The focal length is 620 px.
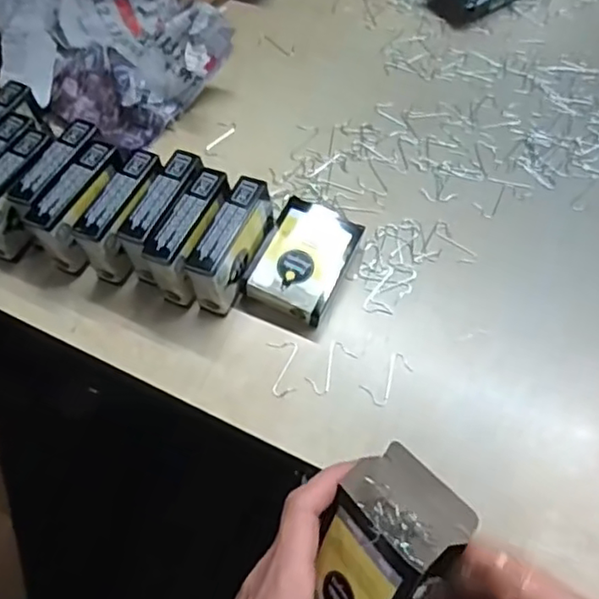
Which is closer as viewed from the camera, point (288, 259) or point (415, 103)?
point (288, 259)

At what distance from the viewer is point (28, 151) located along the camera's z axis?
0.394m

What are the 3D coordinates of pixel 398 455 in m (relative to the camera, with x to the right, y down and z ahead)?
(0.048, 0.076, 0.307)

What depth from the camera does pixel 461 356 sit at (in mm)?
387

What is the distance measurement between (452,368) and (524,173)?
0.553 ft

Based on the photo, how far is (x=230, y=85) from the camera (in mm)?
505

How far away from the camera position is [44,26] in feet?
1.590

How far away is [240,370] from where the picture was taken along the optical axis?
0.385m

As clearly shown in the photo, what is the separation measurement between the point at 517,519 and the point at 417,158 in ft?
0.840

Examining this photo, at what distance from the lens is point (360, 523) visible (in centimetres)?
29.7

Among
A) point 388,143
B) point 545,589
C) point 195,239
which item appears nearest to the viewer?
point 545,589

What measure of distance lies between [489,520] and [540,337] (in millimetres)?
120

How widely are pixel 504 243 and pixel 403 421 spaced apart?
0.486 ft

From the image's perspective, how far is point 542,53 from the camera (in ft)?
1.671

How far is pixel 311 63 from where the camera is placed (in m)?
0.514

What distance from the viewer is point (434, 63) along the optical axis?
1.666 ft

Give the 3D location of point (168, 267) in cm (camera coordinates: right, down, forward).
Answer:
(-7.7, -1.9, 36.4)

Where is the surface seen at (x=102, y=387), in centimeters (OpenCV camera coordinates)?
(-20.1, 8.9, 63.8)

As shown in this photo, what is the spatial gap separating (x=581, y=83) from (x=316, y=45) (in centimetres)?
22.3

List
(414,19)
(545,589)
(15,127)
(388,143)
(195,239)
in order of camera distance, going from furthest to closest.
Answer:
(414,19)
(388,143)
(15,127)
(195,239)
(545,589)

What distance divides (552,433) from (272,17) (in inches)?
16.20

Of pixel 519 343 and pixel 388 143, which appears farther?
pixel 388 143
